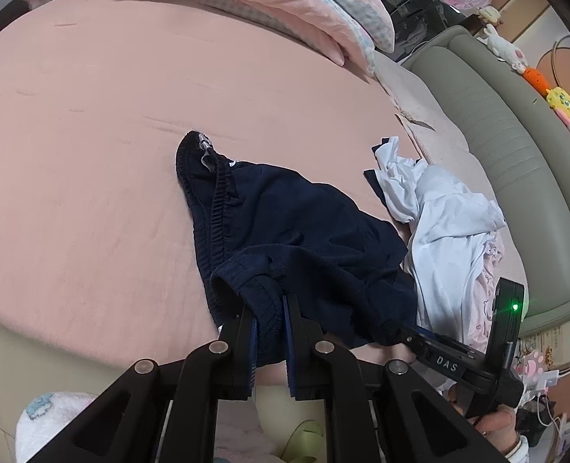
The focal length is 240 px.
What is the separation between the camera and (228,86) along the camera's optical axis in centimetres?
33.0

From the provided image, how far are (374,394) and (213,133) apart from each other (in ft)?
0.968

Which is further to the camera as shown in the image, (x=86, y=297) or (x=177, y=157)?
(x=177, y=157)

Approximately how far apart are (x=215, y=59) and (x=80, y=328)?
462 mm

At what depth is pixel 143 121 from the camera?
23.2 centimetres

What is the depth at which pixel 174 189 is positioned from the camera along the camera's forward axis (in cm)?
21.5

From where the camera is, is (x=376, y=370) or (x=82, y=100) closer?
(x=376, y=370)

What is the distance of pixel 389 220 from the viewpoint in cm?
35.2

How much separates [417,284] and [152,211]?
1.031 feet

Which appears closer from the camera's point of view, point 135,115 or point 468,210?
point 135,115

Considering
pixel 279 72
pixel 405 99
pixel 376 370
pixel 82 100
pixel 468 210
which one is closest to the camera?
pixel 376 370

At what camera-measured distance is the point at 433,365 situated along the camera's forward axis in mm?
158

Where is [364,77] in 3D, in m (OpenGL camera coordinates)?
(0.291, 0.547, -0.702)

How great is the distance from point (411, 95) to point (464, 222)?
2.397 ft

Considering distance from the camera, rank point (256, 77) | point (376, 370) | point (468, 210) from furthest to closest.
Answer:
1. point (256, 77)
2. point (468, 210)
3. point (376, 370)

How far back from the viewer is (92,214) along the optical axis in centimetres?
16.5

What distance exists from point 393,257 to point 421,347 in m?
0.116

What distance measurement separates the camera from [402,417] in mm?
44

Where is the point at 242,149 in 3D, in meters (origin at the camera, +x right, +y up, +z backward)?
(-0.050, 0.099, -0.278)

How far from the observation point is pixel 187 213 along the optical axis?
0.210m

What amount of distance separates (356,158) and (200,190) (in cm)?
28.3

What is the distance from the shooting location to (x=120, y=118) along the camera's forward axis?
0.217 metres

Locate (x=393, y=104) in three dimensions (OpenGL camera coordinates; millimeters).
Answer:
(381, 435, -693)
